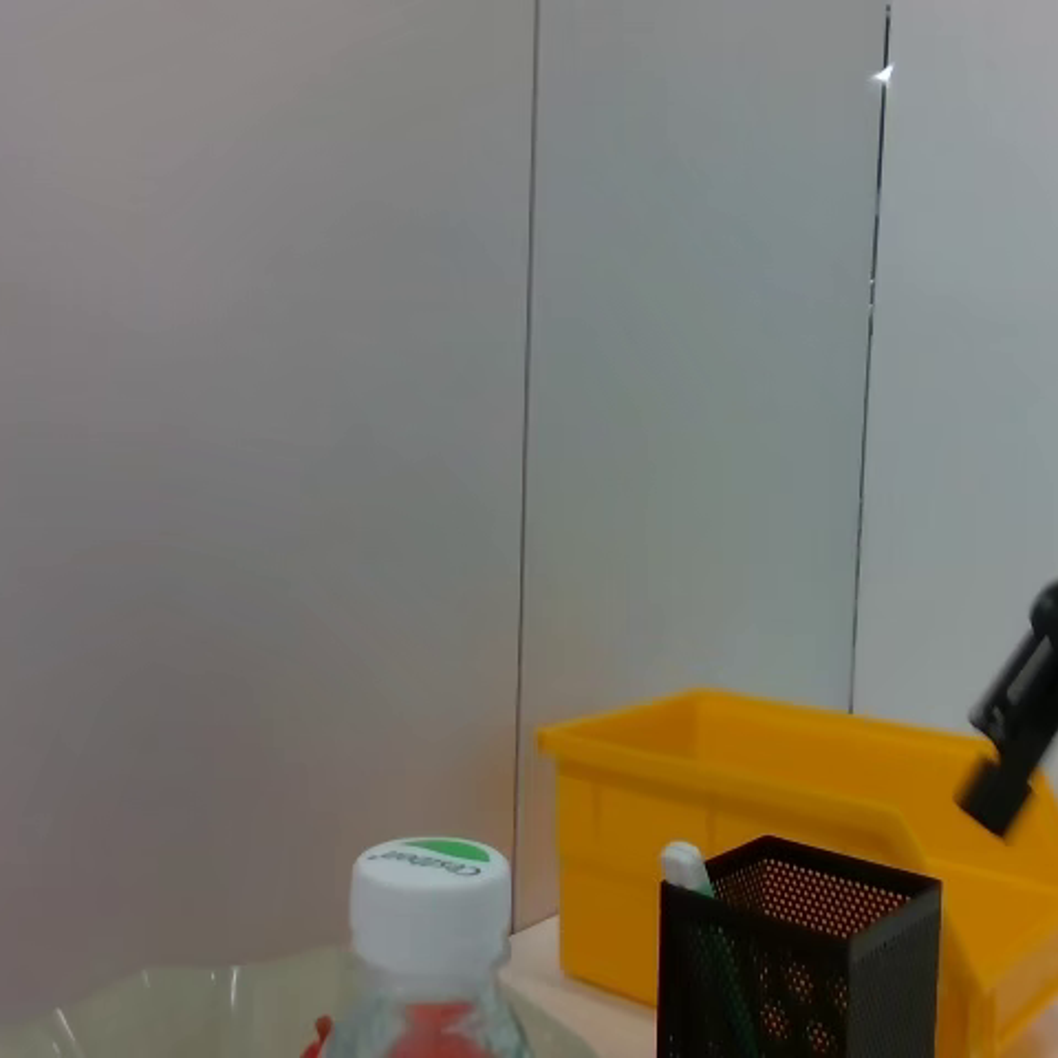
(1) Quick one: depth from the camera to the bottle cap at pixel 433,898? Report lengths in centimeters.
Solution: 25.1 cm
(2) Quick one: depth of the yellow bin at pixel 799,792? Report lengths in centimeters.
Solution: 53.5 cm
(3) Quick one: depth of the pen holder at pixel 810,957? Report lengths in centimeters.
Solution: 42.2 cm
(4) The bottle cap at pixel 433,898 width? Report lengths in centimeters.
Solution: 3.0 cm
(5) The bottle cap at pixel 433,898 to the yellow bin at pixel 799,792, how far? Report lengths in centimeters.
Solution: 30.9 cm
